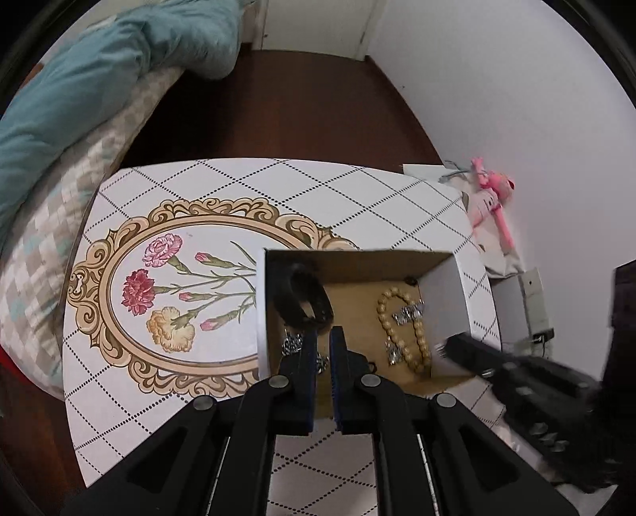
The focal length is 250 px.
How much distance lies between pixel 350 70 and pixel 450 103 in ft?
3.265

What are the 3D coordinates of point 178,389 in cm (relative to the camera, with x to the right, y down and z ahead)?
(-13.0, 11.0, 17.8)

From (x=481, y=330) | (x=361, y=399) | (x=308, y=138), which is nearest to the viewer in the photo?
(x=361, y=399)

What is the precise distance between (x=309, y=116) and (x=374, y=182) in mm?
948

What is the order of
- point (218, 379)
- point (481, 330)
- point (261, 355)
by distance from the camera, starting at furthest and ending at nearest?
point (481, 330)
point (218, 379)
point (261, 355)

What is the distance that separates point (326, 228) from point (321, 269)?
0.254 feet

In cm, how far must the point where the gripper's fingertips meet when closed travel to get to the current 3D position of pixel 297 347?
9.1

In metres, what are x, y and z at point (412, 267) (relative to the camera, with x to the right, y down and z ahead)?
(0.091, -0.002, 0.229)

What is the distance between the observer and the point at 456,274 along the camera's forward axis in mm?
203

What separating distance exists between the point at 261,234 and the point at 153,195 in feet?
0.505

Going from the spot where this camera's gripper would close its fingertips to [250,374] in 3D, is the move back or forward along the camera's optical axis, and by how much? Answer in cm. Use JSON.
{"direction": "forward", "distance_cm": 6.9}

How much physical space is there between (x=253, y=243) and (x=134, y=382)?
0.193m

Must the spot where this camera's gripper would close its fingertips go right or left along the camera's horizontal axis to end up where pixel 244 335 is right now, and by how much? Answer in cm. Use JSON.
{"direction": "left", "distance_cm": 6.9}

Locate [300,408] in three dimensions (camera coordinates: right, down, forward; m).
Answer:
(-0.006, 0.044, 0.068)

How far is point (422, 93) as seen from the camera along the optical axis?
98.2 centimetres

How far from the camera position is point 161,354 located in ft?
0.607

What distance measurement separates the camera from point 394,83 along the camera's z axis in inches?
48.02

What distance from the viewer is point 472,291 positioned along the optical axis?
0.926 ft

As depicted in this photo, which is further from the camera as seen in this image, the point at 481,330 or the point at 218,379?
the point at 481,330

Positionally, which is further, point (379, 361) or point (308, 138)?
point (308, 138)

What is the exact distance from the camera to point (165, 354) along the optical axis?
18.6 centimetres

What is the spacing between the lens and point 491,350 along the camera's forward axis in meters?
0.117

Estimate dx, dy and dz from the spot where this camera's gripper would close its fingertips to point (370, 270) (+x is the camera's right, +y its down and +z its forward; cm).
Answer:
(4.7, -3.5, 9.3)

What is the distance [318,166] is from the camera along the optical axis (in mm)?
302

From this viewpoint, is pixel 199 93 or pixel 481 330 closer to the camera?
pixel 481 330

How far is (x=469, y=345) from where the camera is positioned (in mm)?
125

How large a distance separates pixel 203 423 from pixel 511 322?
3.053ft
